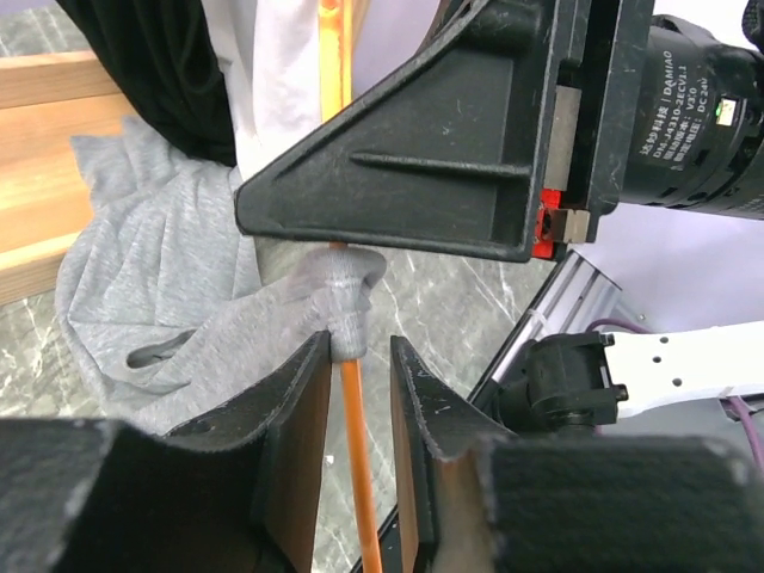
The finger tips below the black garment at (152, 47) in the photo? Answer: yes
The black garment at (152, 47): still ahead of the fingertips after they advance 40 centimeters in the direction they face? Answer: no
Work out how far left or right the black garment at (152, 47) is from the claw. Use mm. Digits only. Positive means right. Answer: -171
